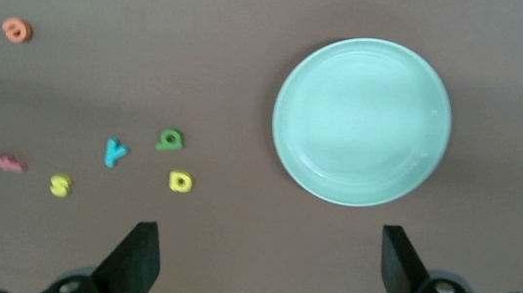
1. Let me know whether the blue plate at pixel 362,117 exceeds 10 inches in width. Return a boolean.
False
